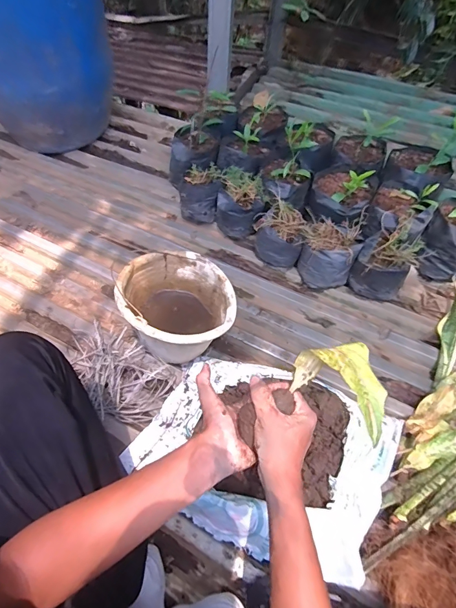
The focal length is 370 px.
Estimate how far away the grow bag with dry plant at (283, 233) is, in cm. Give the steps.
Edges: (280, 199), (280, 268)
Actual size ≈ 18.5 cm
Apparent size = 268 − 199 = 69 px
Distance from the camera = focal length × actual size ÷ apparent size = 370 × 18.5 ÷ 69 = 99.2 cm
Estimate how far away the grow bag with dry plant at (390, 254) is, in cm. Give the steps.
Edges: (410, 217), (368, 298)
Actual size ≈ 22.6 cm
Apparent size = √((410 − 368)² + (298 − 217)²) = 91 px
Distance from the camera = focal length × actual size ÷ apparent size = 370 × 22.6 ÷ 91 = 91.9 cm
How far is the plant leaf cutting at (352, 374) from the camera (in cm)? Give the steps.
Edges: (301, 352), (376, 444)
Actual size ≈ 13.0 cm
Apparent size = √((376 − 301)² + (444 − 352)²) = 119 px
Distance from the camera = focal length × actual size ÷ apparent size = 370 × 13.0 ÷ 119 = 40.4 cm
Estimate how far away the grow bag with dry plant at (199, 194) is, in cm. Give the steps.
Edges: (210, 164), (200, 224)
Actual size ≈ 17.9 cm
Apparent size = √((210 − 200)² + (224 − 164)²) = 61 px
Distance from the camera = focal length × actual size ÷ apparent size = 370 × 17.9 ÷ 61 = 108.6 cm
